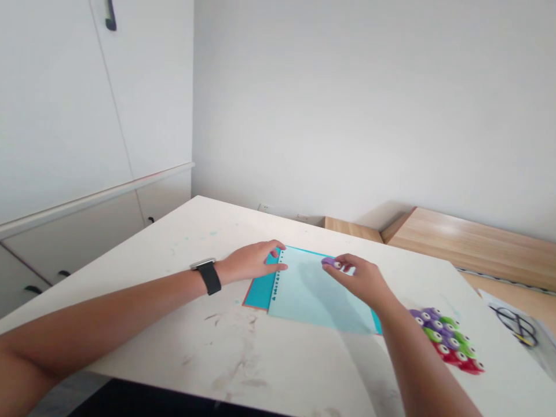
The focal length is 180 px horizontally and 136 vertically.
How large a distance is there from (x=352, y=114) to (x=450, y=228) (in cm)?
106.9

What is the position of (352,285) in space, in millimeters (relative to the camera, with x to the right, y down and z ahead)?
(136, 185, 322)

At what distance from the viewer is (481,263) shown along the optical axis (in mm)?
1149

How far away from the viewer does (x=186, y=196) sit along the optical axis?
3.662ft

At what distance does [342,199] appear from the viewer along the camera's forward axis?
3.719 feet

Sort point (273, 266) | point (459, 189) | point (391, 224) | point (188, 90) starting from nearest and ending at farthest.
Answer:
point (273, 266)
point (188, 90)
point (459, 189)
point (391, 224)

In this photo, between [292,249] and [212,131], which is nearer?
[292,249]

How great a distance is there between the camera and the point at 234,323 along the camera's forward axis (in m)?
0.331

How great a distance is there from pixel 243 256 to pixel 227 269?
0.040 m

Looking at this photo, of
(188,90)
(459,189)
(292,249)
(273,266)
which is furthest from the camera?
(459,189)

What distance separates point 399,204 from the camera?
1.046 metres

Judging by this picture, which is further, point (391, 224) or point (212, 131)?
point (391, 224)

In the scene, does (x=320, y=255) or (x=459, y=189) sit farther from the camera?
(x=459, y=189)

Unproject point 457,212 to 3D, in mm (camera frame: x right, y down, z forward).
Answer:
(1038, 31, 981)

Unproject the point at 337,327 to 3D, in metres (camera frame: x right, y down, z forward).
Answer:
(0.120, 0.313, 0.359)

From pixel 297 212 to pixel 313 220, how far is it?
5.52 inches

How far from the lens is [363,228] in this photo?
1250 mm

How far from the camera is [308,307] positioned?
377mm

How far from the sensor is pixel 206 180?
1.153 m

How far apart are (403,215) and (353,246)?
29.04 inches

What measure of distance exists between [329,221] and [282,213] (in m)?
0.335

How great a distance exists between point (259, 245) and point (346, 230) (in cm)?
92.3

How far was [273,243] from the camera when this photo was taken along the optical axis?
414mm
